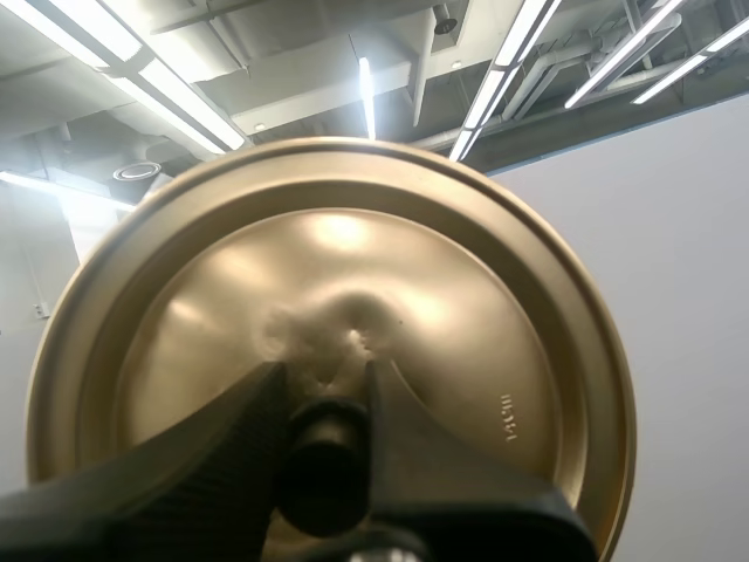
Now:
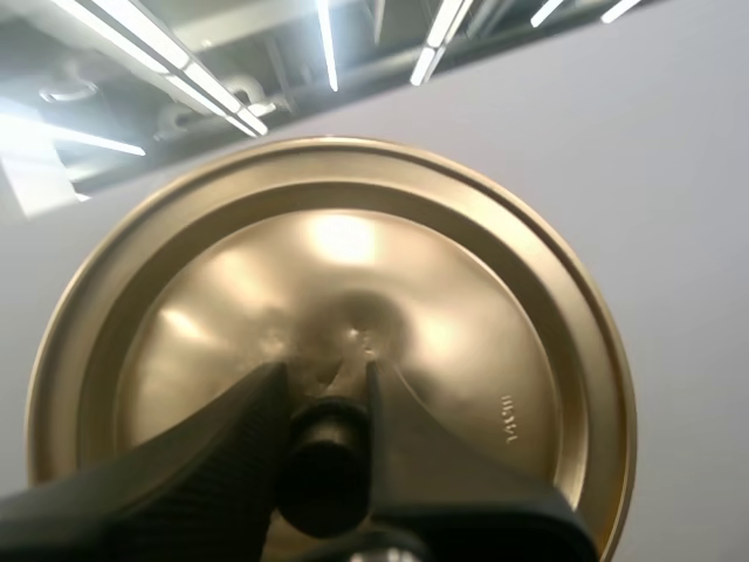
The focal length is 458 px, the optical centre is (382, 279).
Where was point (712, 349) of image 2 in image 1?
out of view
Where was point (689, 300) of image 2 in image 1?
out of view
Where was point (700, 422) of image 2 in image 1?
out of view
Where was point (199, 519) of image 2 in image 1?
on the gripper
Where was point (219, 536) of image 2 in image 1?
on the gripper
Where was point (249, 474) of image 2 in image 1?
on the gripper
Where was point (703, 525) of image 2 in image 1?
out of view
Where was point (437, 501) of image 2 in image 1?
on the gripper
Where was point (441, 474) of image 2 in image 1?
on the gripper
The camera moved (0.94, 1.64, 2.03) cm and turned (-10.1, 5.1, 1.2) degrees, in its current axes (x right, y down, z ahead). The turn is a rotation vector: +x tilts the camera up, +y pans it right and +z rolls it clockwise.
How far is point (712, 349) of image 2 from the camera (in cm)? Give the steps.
Match in image 1: out of view, so can't triangulate
Depth by eye ≈ 39.8 cm
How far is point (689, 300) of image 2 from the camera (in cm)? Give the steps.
Match in image 1: out of view, so can't triangulate
Depth by eye ≈ 38.8 cm
